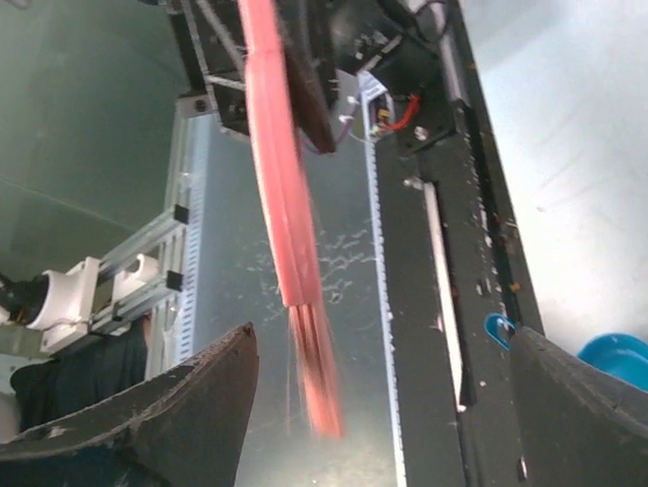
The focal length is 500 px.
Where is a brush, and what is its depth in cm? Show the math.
Position in the image: (284, 191)
Endpoints: (267, 222), (312, 214)
Apparent size = √((312 - 267)² + (222 - 214)²) = 46 px
True size ≈ 1.3 cm
Distance = focal length × true size / apparent size = 500 × 1.3 / 46 = 14.1 cm
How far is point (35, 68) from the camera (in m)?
1.264
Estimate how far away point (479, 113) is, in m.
0.513
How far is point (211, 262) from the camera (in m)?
0.740
